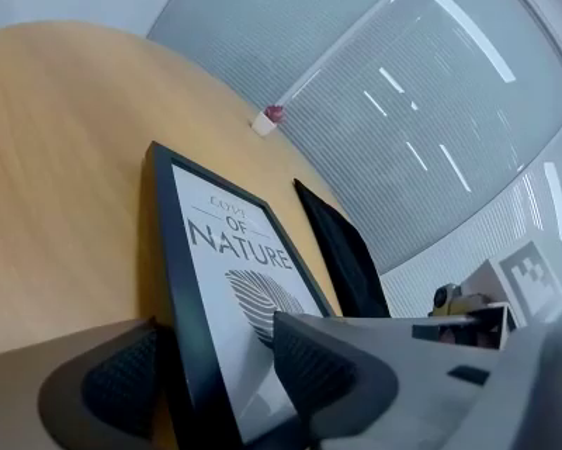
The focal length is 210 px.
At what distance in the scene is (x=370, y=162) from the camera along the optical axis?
3.434ft

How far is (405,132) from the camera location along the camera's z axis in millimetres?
962

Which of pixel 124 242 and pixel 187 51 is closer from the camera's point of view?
pixel 124 242

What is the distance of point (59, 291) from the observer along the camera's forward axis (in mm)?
60

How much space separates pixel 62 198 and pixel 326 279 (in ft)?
1.032

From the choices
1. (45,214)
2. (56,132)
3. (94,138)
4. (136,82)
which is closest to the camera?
(45,214)

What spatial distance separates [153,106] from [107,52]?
0.489ft

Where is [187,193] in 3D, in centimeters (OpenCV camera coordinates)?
(-5.8, -2.0, 12.4)

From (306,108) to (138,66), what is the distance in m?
0.914

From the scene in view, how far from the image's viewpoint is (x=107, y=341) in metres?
0.050

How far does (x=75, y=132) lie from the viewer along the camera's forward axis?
0.335ft

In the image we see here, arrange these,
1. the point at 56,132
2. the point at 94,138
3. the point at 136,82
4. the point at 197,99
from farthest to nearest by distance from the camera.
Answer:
the point at 197,99, the point at 136,82, the point at 94,138, the point at 56,132

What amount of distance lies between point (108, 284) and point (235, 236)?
0.260ft

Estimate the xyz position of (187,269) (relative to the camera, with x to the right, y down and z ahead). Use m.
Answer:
(-0.043, 0.022, 0.093)

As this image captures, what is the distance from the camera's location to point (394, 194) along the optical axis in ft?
3.510

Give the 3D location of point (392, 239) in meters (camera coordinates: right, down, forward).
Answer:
(0.602, 0.081, 1.145)

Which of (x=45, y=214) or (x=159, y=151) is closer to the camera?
(x=45, y=214)

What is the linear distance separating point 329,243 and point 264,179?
0.506ft

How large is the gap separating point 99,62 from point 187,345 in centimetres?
34.1

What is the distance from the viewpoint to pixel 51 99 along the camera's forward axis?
0.092 meters

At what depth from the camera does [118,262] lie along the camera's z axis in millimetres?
93

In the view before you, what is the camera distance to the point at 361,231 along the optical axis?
3.847 feet

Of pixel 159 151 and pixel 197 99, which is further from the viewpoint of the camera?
pixel 197 99
